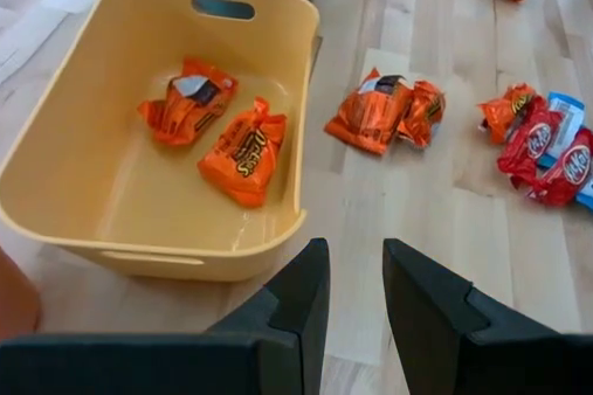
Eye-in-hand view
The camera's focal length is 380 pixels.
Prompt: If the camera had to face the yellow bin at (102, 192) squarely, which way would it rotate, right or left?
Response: Left

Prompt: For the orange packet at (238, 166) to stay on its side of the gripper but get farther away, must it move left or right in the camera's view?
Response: Left

